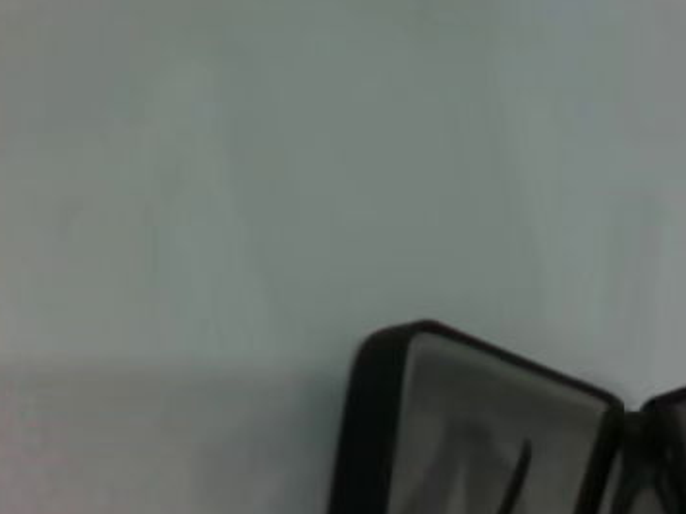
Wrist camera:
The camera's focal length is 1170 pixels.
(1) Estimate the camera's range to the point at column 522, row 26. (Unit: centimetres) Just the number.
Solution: 27.5
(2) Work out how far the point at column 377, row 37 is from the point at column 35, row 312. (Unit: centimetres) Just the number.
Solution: 9.7
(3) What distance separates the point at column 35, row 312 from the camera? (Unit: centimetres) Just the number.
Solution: 19.0
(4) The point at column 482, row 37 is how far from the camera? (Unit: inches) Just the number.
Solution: 10.5
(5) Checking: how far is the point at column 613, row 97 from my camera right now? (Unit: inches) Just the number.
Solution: 11.5
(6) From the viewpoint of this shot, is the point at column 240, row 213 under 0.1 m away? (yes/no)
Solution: No
